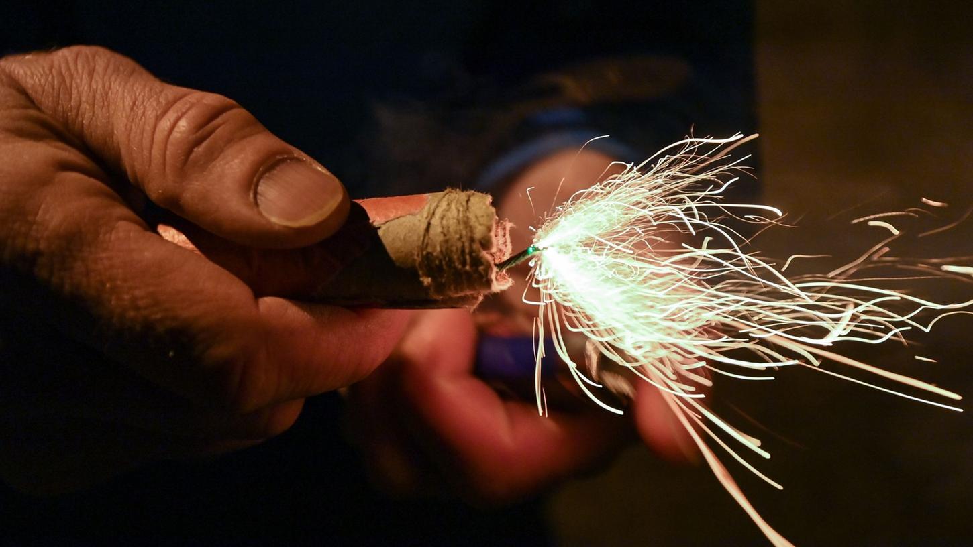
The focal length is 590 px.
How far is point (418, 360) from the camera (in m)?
0.171
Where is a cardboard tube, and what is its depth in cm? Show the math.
Location: (380, 254)
Edge pixels: (168, 239), (509, 248)
Apparent span = sqrt((509 - 168)**2 + (248 - 239)**2) = 341 px
True span ~ 6.8 cm
Depth = focal length * true span / apparent span = 590 * 6.8 / 341 = 11.8 cm
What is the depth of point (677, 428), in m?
0.173
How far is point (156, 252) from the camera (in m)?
0.109
